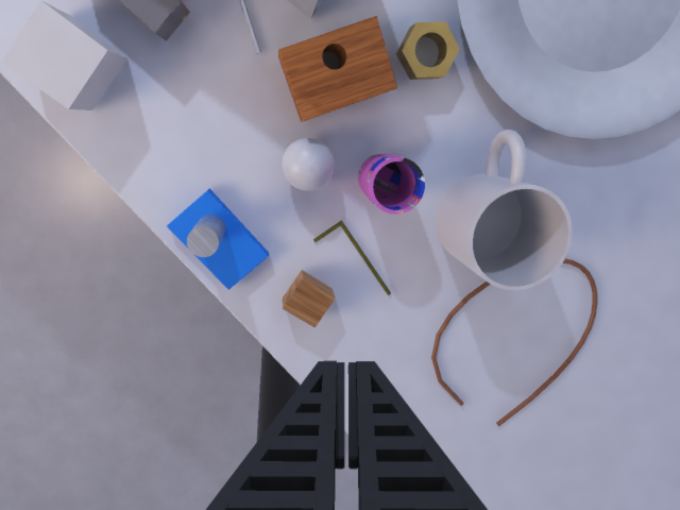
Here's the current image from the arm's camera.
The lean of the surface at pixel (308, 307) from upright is 90°.
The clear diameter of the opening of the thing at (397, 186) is 3.5 cm.
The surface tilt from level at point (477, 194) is 90°.
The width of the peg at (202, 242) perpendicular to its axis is 2.2 cm.
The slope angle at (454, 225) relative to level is 90°.
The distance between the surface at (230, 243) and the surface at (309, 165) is 9.3 cm.
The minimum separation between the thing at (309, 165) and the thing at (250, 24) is 7.0 cm.
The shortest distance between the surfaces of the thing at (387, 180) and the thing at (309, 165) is 2.3 cm.
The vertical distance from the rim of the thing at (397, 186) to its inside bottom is 5.6 cm.
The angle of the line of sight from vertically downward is 16°.
